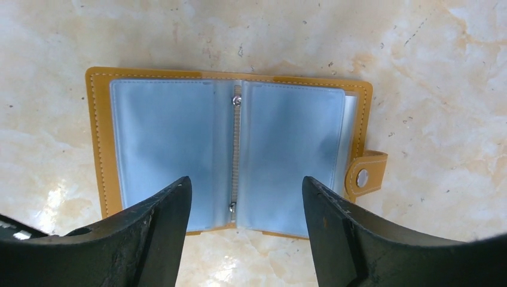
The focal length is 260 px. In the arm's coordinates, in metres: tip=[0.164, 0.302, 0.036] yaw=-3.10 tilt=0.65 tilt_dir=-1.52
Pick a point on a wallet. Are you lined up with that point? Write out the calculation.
Wallet: at (247, 131)
Where the gripper would land if lowered vertically: (247, 172)
Error right in the image ~ 0.000 m
Error up in the image ~ 0.025 m
Image right, in the arm's axes = (cos(yaw), sin(yaw)) = (cos(-3.10), sin(-3.10)) = (-0.999, -0.042)
Image up, in the arm's axes = (-sin(yaw), cos(yaw)) = (0.042, -0.999)
Move = error right * image right + error up * image up = 0.000 * (-0.999, -0.042) + 0.025 * (0.042, -0.999) = (0.001, -0.025) m
Goal = tip + move = (0.164, 0.302) + (0.001, -0.025) = (0.165, 0.277) m
Length of the move = sqrt(0.001**2 + (-0.025)**2) = 0.025 m
Lined up (within 0.02 m)? 0.025 >= 0.02, so no
